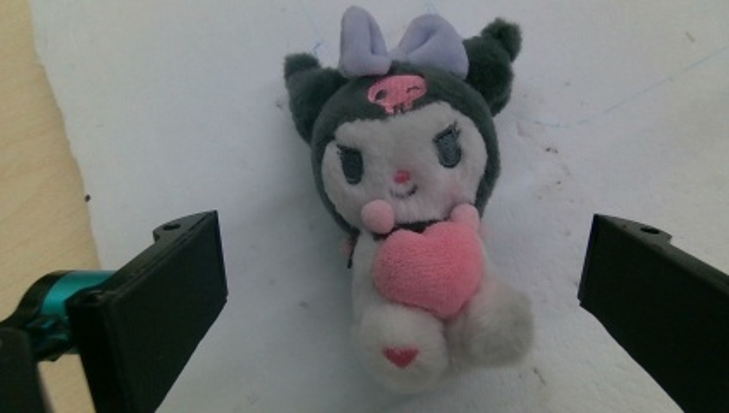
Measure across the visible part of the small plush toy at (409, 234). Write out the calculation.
Actual span ≈ 11.0 cm
Edge pixels: (402, 38), (416, 389)
Span in pixels = √((416 − 402)² + (389 − 38)²) = 351 px
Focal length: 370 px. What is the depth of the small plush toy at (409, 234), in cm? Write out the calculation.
Distance from the camera = focal length × actual span ÷ span in pixels = 370 × 11.0 ÷ 351 = 11.6 cm
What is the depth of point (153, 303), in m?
0.07
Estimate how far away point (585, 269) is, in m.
0.10
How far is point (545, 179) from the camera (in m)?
0.15
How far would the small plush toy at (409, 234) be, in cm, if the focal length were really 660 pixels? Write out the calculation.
Distance from the camera = focal length × actual span ÷ span in pixels = 660 × 11.0 ÷ 351 = 20.7 cm
